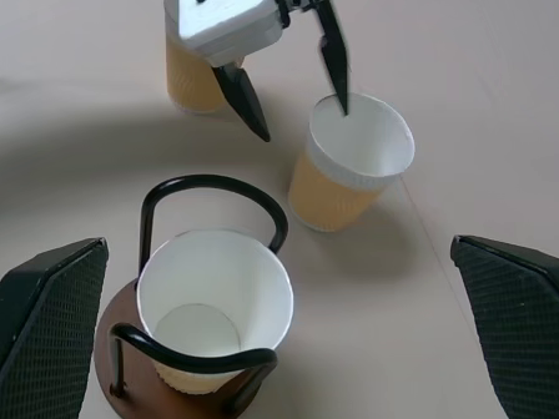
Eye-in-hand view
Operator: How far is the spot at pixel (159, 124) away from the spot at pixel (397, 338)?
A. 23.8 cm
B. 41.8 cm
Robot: A
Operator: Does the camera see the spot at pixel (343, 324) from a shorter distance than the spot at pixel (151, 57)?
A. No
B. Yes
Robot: B
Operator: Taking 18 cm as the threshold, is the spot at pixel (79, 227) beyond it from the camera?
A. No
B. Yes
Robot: B
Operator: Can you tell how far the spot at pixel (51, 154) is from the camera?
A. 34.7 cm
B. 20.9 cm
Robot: A
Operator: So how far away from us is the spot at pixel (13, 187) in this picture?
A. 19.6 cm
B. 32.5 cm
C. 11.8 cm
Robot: B
